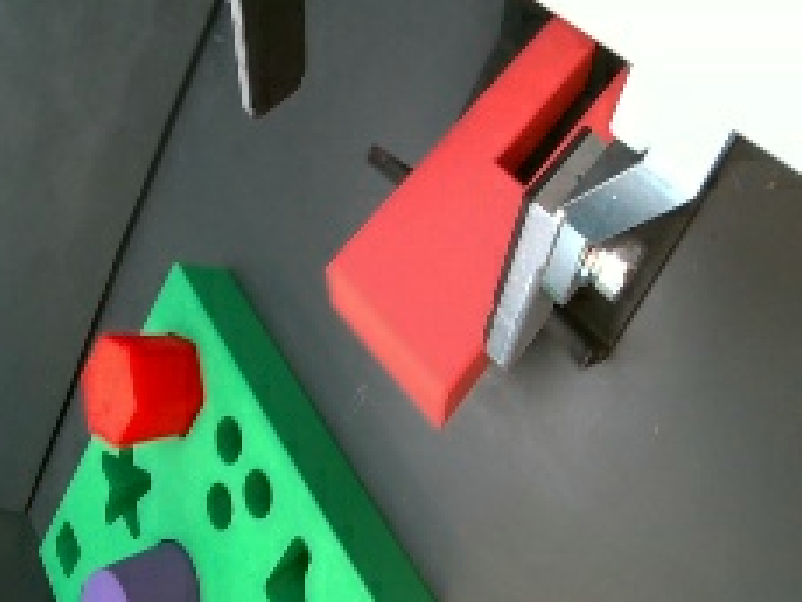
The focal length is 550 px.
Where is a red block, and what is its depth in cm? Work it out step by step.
Pixel: (138, 390)
Edge pixels: (82, 392), (201, 392)
Apparent span = 201 - 82 = 119 px
Physical span ≈ 6.9 cm
Distance = focal length · physical span / apparent span = 550 · 6.9 / 119 = 31.9 cm
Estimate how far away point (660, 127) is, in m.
0.092
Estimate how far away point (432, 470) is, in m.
0.319
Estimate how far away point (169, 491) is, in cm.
36.0
